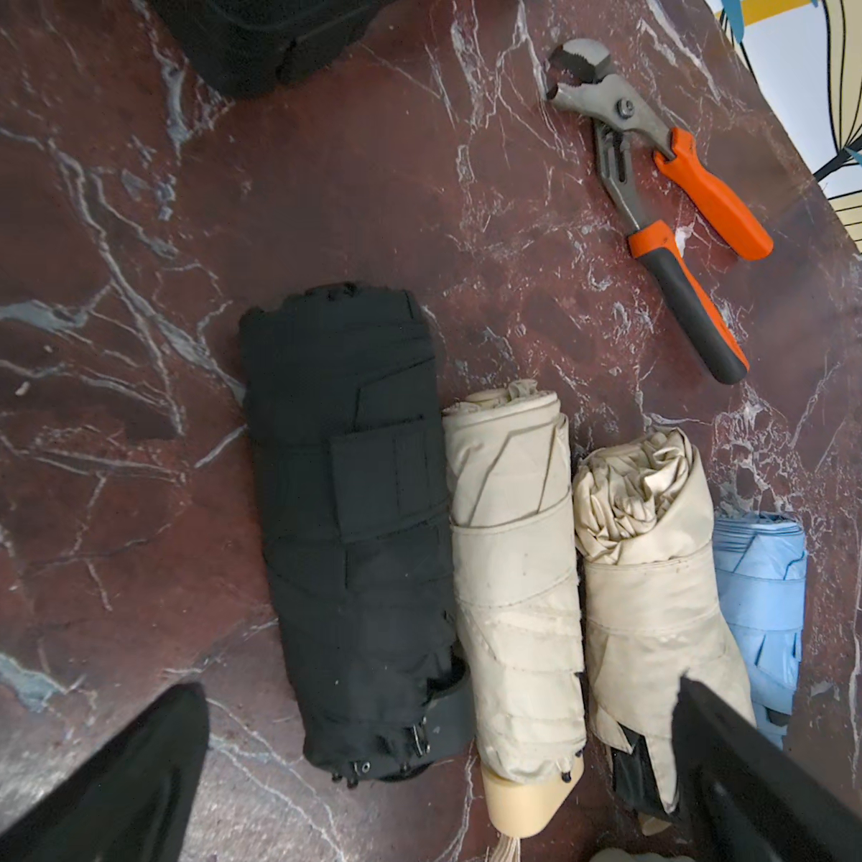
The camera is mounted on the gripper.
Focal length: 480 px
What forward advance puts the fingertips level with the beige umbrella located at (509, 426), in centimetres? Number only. 9.1
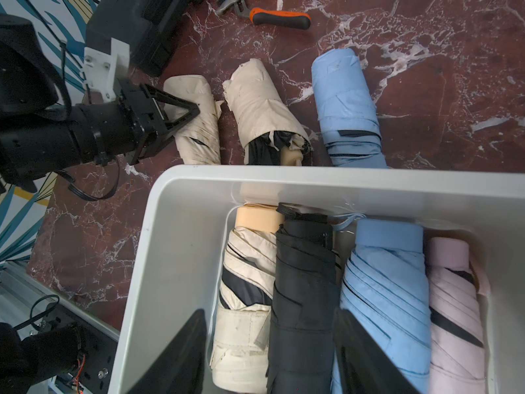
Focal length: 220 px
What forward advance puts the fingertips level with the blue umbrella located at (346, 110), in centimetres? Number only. 20.5
